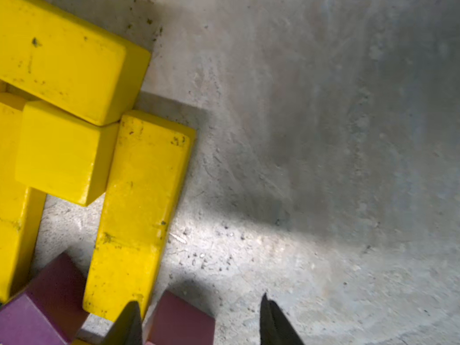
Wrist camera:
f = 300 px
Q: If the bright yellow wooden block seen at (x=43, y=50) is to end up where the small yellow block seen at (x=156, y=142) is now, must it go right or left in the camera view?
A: Right
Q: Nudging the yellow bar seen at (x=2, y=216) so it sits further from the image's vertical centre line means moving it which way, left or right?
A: Left
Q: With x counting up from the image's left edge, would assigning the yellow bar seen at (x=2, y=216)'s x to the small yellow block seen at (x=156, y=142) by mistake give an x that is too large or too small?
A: Too small
